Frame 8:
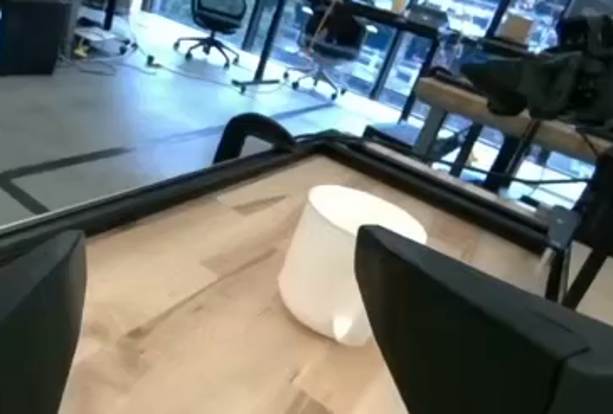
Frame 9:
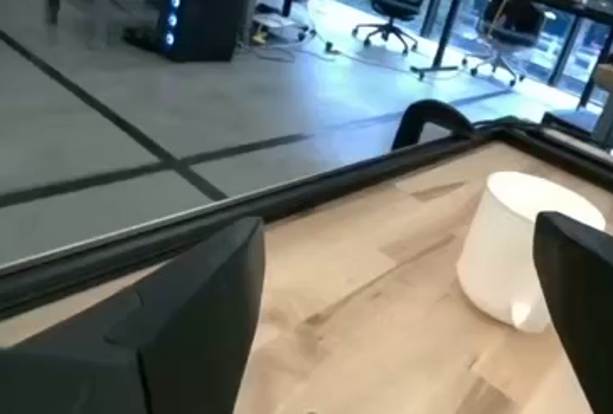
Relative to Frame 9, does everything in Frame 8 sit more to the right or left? left
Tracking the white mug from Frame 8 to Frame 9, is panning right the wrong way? no
